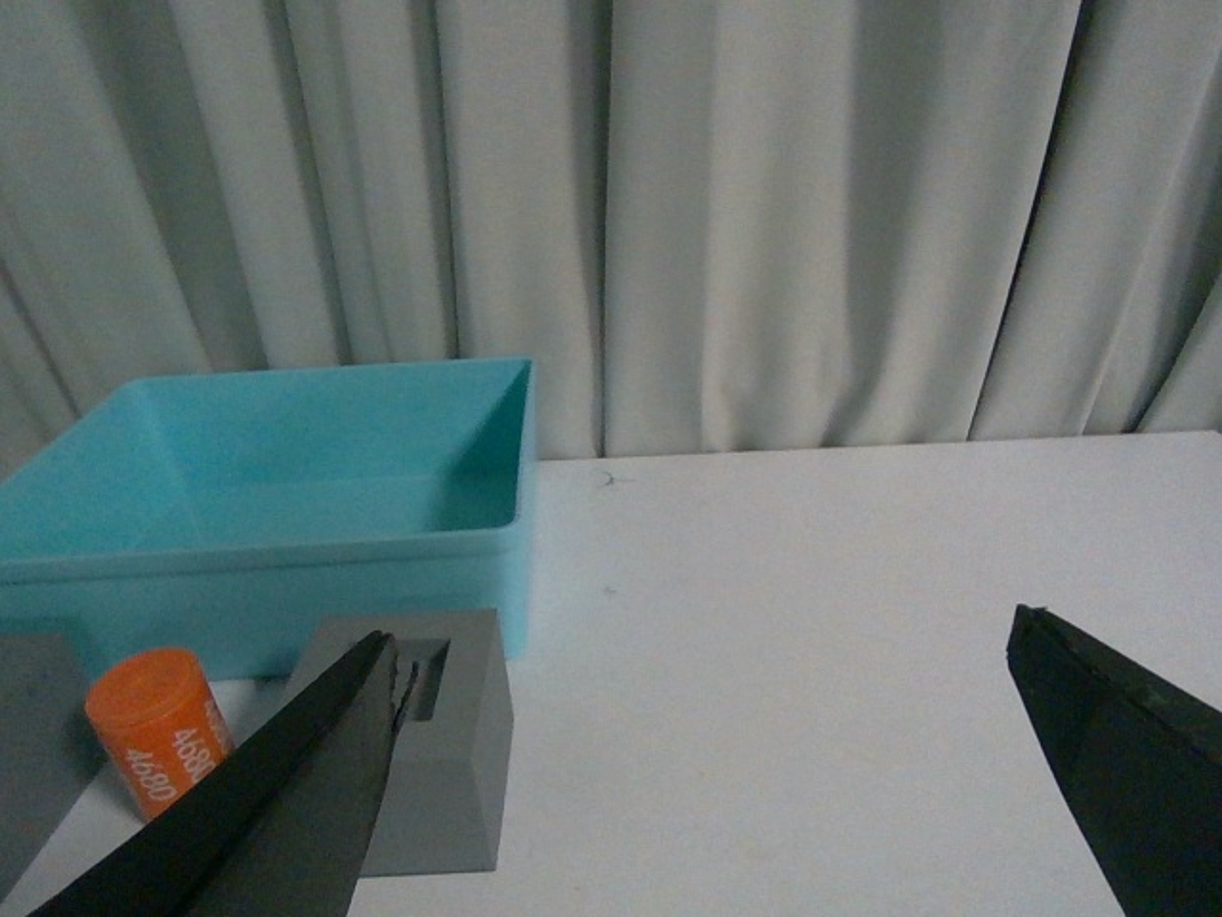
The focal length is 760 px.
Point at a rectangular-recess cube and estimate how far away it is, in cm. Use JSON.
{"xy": [430, 767], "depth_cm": 30.4}
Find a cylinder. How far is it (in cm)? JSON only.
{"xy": [159, 730], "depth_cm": 33.1}
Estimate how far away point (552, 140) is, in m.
0.522
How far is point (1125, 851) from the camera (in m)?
0.082
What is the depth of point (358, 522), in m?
0.592
